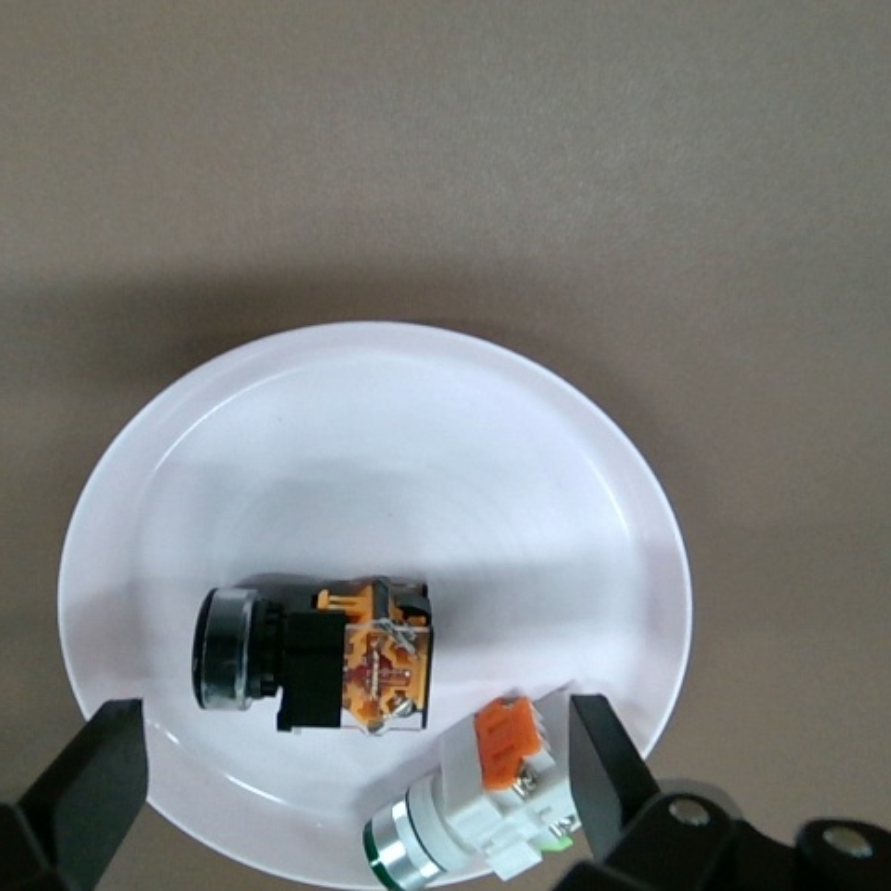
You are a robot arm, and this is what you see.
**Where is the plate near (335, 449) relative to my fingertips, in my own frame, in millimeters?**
Left: 9 mm, then up: 53 mm, then forward: 54 mm

